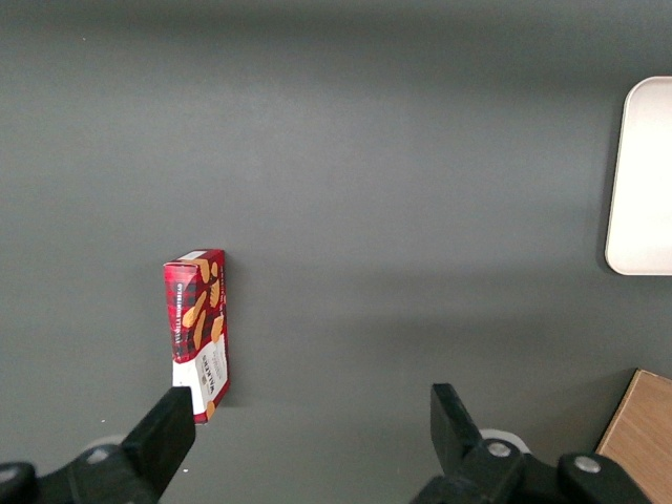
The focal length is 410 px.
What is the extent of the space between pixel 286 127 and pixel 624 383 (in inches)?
23.31

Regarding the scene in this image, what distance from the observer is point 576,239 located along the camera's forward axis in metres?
0.547

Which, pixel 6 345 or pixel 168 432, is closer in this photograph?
pixel 168 432

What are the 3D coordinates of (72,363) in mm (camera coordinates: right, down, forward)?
(-370, 148, 563)

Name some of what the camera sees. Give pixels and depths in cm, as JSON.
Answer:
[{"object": "tray", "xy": [641, 179], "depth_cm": 53.3}]

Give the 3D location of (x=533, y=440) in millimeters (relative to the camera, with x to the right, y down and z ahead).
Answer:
(298, 280, 618)

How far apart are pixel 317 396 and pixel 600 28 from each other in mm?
602

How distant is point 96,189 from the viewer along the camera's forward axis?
52.7 cm

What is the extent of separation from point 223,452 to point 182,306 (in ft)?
0.880

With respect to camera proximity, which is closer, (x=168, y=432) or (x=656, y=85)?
(x=168, y=432)

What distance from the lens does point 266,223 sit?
538mm

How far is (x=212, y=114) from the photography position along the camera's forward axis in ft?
1.688

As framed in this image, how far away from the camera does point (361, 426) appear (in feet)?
1.931

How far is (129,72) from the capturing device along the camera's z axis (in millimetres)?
506

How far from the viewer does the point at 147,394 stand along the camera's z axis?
597 millimetres

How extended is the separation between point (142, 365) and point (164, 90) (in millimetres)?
369

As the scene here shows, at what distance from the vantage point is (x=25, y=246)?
537mm

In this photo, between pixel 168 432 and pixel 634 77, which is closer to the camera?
pixel 168 432
